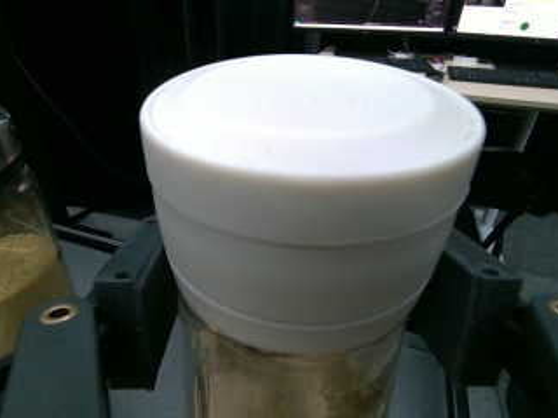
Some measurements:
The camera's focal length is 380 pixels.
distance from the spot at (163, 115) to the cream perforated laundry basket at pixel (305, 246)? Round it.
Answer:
I don't see any cream perforated laundry basket in this image.
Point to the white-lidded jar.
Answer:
(313, 175)
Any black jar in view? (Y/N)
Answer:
N
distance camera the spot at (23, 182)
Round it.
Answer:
The spot at (23, 182) sits about 14 centimeters away.
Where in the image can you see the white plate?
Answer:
This photo doesn't show any white plate.
